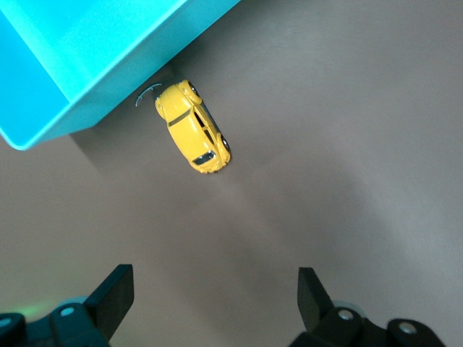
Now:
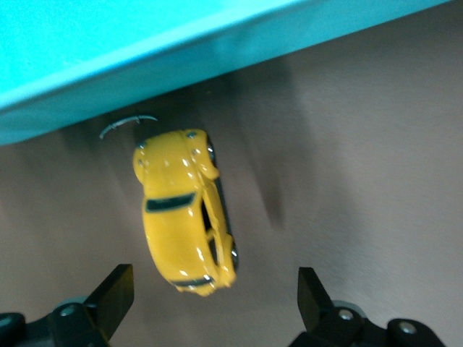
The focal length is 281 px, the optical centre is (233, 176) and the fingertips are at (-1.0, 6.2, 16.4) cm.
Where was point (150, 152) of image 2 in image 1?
[162, 99]
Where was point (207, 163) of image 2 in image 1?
[193, 95]
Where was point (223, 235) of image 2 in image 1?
[213, 130]
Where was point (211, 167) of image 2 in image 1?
[196, 97]
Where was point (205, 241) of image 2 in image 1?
[202, 131]
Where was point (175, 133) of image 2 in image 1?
[172, 85]
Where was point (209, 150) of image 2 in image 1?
[192, 89]
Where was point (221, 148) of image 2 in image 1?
[199, 87]
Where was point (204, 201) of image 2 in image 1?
[196, 112]
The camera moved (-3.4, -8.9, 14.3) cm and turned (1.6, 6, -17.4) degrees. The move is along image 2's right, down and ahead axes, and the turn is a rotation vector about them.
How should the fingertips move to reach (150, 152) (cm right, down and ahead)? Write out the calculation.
Match in image 1: (162, 99)
Lens distortion: small
Without the rotation = (162, 99) rotated by (-1.6, -6, 17.4) degrees = (157, 83)
Shift in y = 83 - 152 = -69 px
Pixels from centre = 83 - 176 = -93 px
Depth = (focal length * move down - pixels from centre * move ahead) / shift = (281 * (-8.9) - (-93) * 14.3) / (-69) = (-2500.9 - (-1329.9)) / (-69) = -1171 / (-69) = 17.0 cm
Right of the camera = (x - centre x) * depth / focal length = (150 - 233) * 17.0 / 281 = -5.0 cm
Down from the camera = (y - centre y) * depth / focal length = (152 - 176) * 17.0 / 281 = -1.5 cm
From the fingertips = (right, down, depth) - fingertips = (-5.0, -1.5, 17.0) - (-1.0, 6.2, 16.4) = (-4.0, -7.7, 0.6) cm
Between the fingers? no
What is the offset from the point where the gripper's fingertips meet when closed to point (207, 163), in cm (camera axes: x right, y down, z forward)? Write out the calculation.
Match in image 1: (193, 95)
Lens distortion: small
Without the rotation = (193, 95) rotated by (-1.6, -6, 17.4) degrees = (189, 89)
Shift in y = 89 - 163 = -74 px
Pixels from centre = 89 - 176 = -87 px
Depth = (focal length * move down - pixels from centre * move ahead) / shift = (281 * (-8.9) - (-87) * 14.3) / (-74) = (-2500.9 - (-1244.1)) / (-74) = -1256.8 / (-74) = 17.0 cm
Right of the camera = (x - centre x) * depth / focal length = (207 - 233) * 17.0 / 281 = -1.6 cm
Down from the camera = (y - centre y) * depth / focal length = (163 - 176) * 17.0 / 281 = -0.8 cm
From the fingertips = (right, down, depth) - fingertips = (-1.6, -0.8, 17.0) - (-1.0, 6.2, 16.4) = (-0.6, -7.0, 0.6) cm
Between the fingers? no
